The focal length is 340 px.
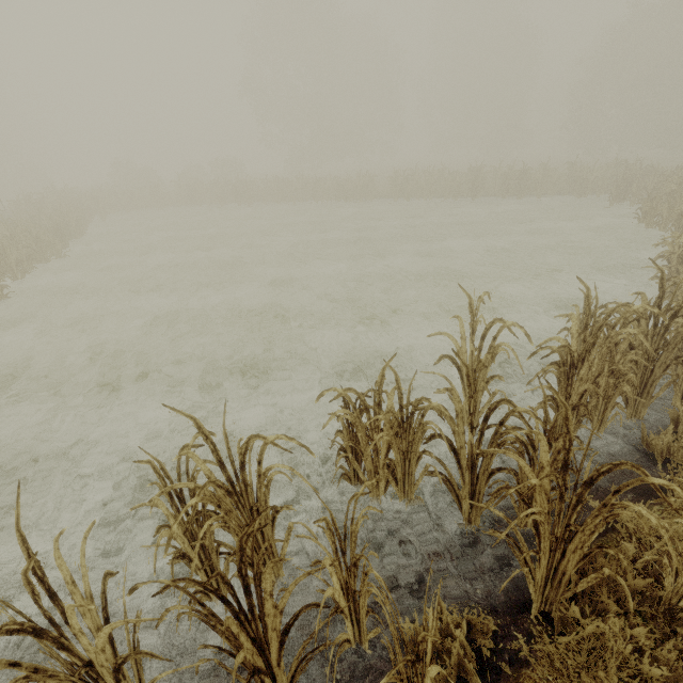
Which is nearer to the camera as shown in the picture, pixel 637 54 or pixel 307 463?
pixel 307 463

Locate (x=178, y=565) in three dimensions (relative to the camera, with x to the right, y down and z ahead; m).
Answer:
(-1.58, 2.17, 3.32)

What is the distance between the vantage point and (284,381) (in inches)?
242

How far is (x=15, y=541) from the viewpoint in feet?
12.2

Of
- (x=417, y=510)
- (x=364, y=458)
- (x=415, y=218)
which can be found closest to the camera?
(x=364, y=458)

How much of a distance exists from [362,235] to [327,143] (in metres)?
25.8

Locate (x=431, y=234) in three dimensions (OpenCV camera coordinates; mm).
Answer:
(4076, -4848, 15438)

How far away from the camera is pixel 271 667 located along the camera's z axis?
211 cm

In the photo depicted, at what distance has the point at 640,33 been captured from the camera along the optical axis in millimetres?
26453

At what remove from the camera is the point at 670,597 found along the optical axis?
247cm

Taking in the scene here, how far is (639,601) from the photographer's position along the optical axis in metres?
2.61

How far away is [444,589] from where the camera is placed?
2.88m

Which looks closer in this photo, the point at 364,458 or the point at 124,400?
the point at 364,458

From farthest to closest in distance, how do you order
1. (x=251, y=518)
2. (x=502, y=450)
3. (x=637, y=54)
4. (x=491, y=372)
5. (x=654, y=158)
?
(x=654, y=158) > (x=637, y=54) > (x=491, y=372) > (x=251, y=518) > (x=502, y=450)

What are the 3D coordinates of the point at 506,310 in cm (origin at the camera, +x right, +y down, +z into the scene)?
(392, -75, 811)

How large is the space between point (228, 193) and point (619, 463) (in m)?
29.4

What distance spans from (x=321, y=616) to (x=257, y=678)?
77 cm

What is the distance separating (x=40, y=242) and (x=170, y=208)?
14836 mm

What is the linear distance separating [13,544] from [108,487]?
0.94 meters

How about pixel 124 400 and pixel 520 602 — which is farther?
pixel 124 400

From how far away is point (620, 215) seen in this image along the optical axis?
1548cm

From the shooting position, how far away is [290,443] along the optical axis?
4.69 m
